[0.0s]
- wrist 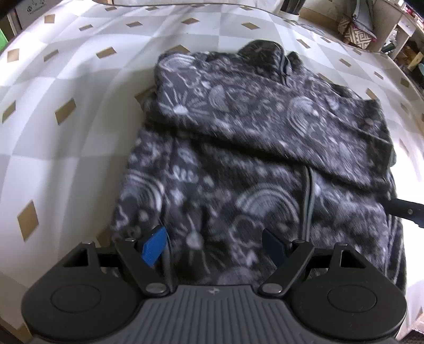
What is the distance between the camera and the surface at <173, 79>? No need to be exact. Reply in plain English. Maybe 21 centimeters.
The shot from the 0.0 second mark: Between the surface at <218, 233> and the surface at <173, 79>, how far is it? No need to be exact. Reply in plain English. The distance is about 18 centimeters.
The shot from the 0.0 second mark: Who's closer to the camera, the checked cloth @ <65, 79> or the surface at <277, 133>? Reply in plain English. That would be the surface at <277, 133>.
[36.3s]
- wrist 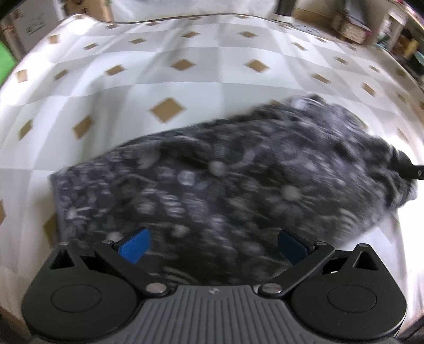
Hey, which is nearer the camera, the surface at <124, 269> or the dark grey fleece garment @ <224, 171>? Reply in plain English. The surface at <124, 269> sits closer.
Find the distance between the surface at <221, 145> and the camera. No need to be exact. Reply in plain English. 20 centimeters.
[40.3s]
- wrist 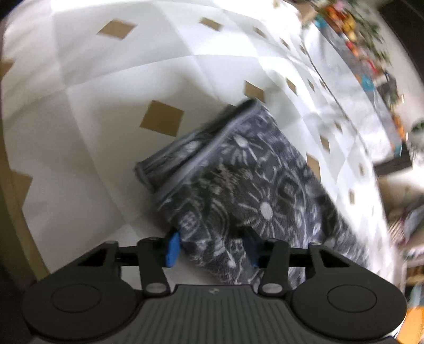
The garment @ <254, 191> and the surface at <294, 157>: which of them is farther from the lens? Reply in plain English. The surface at <294, 157> is deeper.
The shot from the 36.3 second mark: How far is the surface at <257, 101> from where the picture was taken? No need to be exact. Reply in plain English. Somewhere near 30 centimeters.
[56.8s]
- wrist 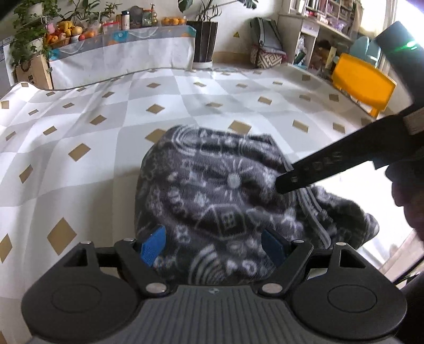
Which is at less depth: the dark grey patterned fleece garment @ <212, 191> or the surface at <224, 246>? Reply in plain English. That would be the surface at <224, 246>.
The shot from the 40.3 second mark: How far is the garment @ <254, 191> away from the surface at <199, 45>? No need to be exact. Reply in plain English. 25 centimeters or so.
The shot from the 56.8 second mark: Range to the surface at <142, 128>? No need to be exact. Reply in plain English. Roughly 40 centimeters.
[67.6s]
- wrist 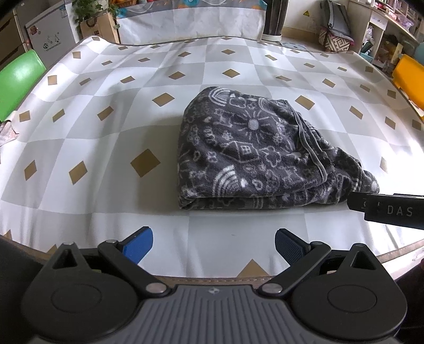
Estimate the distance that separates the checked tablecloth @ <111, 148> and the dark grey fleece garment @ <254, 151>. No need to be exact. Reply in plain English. Somewhere around 28 centimeters.
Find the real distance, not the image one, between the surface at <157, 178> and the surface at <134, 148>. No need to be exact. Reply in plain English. My estimate is 9 centimeters.
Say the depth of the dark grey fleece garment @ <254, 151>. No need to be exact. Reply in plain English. 26 centimeters, roughly.
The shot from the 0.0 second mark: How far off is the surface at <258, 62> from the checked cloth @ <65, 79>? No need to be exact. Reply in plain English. The distance is about 37 centimeters.
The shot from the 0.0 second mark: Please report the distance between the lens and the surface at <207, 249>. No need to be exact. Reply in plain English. That's 17 centimeters.
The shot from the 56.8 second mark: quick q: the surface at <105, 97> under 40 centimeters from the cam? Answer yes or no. no
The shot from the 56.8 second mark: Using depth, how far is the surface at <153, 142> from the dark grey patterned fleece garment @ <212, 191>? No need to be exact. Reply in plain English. Estimated: 20 centimeters.
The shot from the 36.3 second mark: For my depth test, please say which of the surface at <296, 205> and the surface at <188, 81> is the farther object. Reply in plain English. Looks like the surface at <188, 81>.
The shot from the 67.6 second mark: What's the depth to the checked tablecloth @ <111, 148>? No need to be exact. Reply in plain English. Roughly 36 centimeters from the viewpoint.
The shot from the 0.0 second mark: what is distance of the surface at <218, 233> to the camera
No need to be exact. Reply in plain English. Somewhere near 17 centimeters.
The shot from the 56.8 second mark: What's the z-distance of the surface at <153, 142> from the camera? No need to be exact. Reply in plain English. It's roughly 36 centimeters from the lens.
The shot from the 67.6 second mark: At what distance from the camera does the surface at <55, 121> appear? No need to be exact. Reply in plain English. About 41 centimeters from the camera.
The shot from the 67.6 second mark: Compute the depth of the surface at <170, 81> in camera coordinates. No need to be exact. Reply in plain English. It's about 52 centimeters away.
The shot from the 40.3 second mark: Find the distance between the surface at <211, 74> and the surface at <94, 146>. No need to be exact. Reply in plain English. Around 20 centimeters, point to point.
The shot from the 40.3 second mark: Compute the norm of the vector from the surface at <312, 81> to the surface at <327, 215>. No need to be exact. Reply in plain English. That's roughly 58 centimeters.
